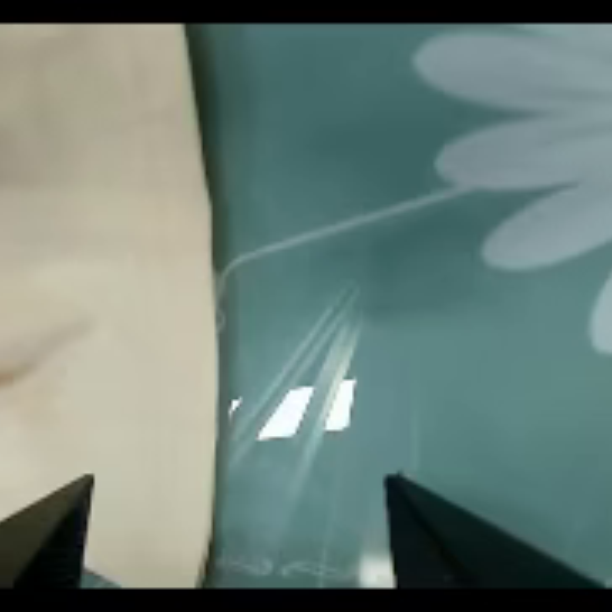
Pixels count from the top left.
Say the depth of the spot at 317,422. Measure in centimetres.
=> 22.4 centimetres
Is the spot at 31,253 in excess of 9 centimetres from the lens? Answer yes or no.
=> yes
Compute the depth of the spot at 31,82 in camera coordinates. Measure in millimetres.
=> 191 millimetres
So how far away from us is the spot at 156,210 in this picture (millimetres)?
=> 200 millimetres
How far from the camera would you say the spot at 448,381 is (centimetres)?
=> 19.7 centimetres
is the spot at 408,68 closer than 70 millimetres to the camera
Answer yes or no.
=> no
